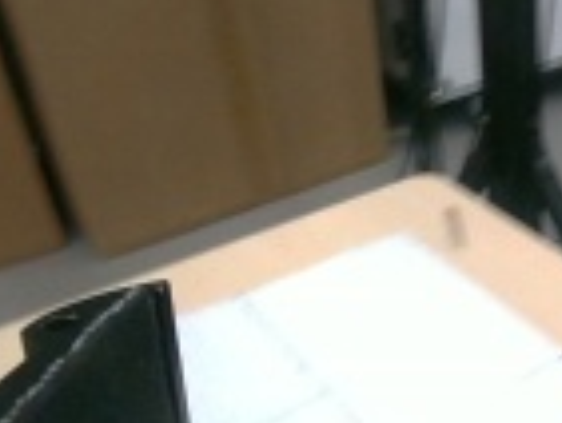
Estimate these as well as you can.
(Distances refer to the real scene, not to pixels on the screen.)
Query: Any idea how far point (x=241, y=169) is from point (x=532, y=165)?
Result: About 2.7 ft
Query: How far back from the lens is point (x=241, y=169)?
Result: About 6.8 ft
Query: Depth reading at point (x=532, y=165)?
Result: About 4.7 ft
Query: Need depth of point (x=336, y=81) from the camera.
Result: About 6.9 ft
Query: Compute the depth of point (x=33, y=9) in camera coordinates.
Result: About 5.9 ft
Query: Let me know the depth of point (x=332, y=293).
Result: About 2.0 ft
